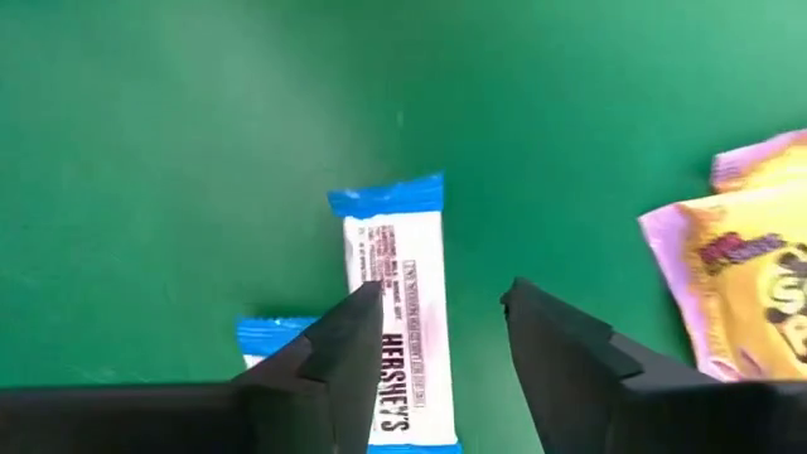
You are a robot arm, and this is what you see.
Choose true or false: the white-blue packet seen at (406, 314) is to the right of the yellow packet seen at (744, 264).
(A) false
(B) true
A
Would moving the gripper leftward in the image take it from the yellow packet seen at (744, 264) toward the white-blue packet seen at (406, 314)?
(A) no
(B) yes
B
